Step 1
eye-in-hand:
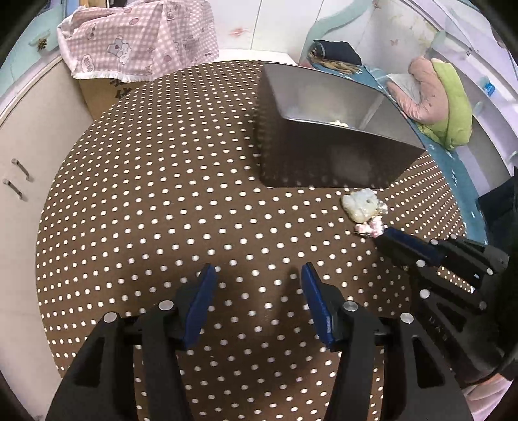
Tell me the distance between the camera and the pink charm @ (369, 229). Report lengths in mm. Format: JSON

{"value_mm": 156}

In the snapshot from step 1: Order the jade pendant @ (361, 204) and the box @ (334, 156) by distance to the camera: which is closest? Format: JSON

{"value": "box"}

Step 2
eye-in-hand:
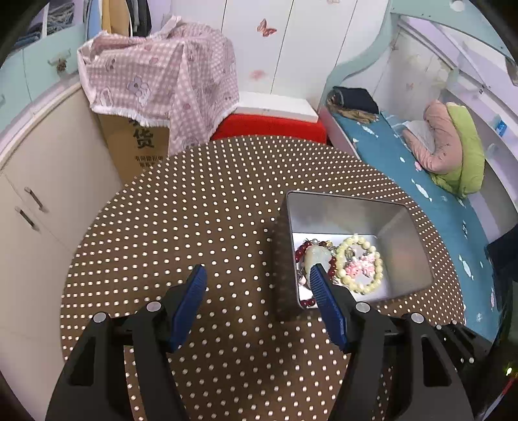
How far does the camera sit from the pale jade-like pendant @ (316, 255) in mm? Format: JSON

{"value_mm": 198}

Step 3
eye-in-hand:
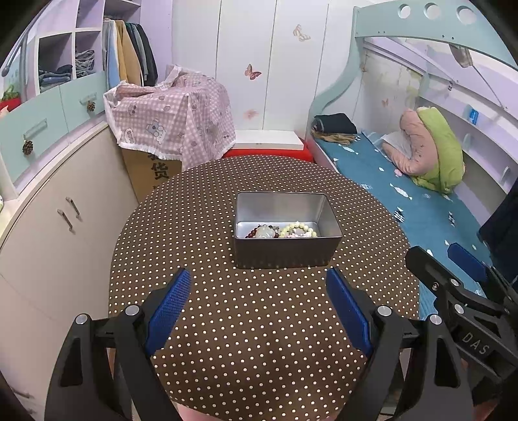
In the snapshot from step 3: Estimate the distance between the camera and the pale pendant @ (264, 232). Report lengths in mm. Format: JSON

{"value_mm": 318}

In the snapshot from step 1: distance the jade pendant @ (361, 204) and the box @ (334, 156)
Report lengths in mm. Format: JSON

{"value_mm": 57}

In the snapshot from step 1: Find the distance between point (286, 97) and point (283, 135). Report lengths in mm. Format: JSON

{"value_mm": 100}

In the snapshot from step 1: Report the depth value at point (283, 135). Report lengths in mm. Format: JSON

{"value_mm": 113}

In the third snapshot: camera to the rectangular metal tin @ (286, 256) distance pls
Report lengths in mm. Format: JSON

{"value_mm": 268}

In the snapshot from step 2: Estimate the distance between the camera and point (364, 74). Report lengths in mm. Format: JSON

{"value_mm": 1060}

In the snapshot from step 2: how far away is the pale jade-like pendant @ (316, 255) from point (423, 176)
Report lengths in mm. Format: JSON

{"value_mm": 1259}

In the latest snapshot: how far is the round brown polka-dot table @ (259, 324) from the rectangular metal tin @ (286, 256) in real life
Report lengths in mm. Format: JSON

{"value_mm": 99}

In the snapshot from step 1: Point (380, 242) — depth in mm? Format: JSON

{"value_mm": 147}

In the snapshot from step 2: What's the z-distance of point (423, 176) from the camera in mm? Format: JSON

{"value_mm": 933}

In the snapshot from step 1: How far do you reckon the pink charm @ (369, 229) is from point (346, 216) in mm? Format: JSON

{"value_mm": 24}

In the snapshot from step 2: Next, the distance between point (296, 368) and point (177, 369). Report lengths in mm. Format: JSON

{"value_mm": 104}

